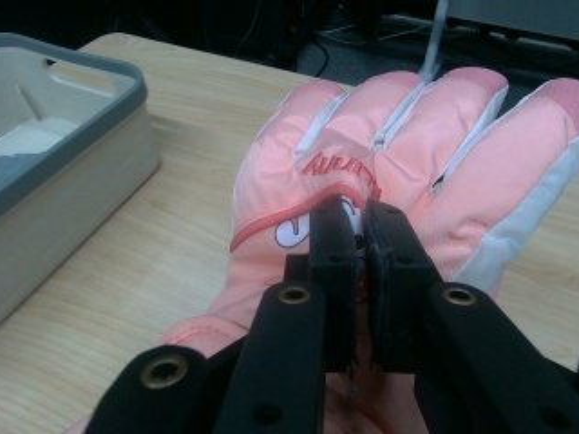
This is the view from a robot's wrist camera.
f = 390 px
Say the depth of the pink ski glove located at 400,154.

I'd estimate 128 mm.

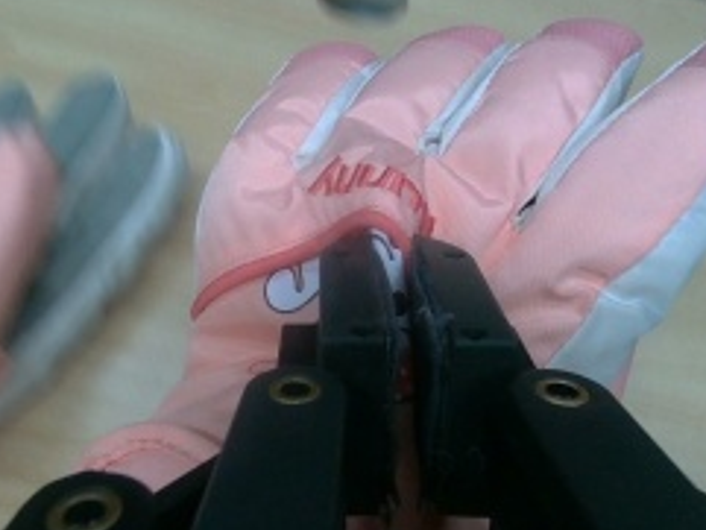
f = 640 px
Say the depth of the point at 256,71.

I'd estimate 290 mm.

